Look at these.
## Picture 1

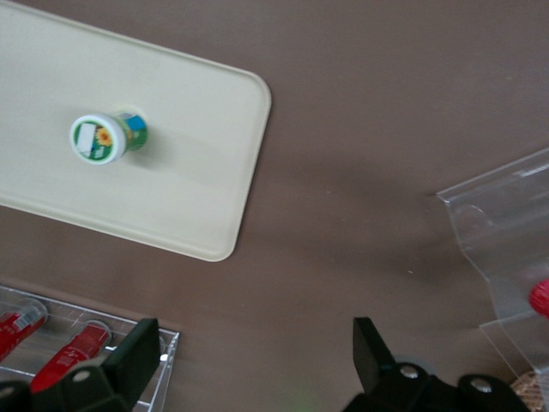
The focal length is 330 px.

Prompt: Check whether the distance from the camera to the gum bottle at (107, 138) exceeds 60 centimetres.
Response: no

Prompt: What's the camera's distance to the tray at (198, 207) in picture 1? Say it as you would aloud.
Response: forty-seven centimetres

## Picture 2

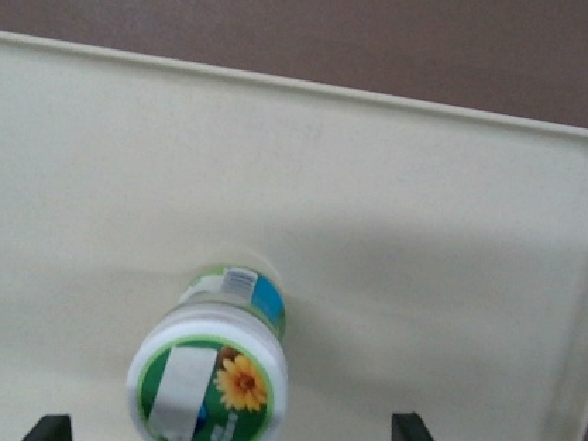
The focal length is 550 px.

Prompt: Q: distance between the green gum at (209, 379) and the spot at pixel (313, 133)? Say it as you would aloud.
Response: twelve centimetres

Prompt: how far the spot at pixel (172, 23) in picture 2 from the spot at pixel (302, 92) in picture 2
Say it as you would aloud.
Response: seven centimetres

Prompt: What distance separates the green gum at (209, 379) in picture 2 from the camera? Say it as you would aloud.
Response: seventeen centimetres

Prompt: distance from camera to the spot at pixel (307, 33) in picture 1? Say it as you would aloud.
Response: thirty-nine centimetres

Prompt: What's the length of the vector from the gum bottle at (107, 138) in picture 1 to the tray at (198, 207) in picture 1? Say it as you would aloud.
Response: fifteen centimetres

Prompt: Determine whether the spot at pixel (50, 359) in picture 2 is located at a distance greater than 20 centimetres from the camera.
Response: yes

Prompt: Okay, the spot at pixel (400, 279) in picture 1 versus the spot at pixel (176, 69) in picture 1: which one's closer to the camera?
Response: the spot at pixel (176, 69) in picture 1

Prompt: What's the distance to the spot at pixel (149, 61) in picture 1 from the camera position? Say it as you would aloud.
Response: forty centimetres

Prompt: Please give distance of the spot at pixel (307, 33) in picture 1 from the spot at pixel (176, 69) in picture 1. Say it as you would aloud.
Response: seventeen centimetres

